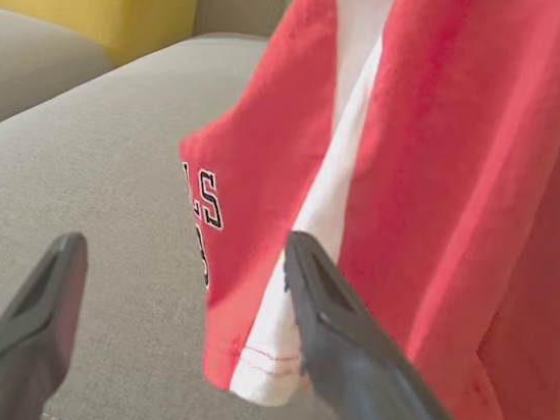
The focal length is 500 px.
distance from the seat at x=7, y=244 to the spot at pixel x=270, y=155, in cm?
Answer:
~27.3 cm
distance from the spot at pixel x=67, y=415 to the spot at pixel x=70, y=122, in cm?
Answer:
~35.8 cm
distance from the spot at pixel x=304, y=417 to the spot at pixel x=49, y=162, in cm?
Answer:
~33.5 cm
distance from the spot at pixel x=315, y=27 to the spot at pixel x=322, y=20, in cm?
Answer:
~0.3 cm
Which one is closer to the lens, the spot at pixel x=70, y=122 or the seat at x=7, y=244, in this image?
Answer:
the seat at x=7, y=244
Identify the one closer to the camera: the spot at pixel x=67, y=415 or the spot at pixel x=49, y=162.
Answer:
the spot at pixel x=67, y=415
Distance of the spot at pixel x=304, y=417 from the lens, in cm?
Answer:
~32.5 cm
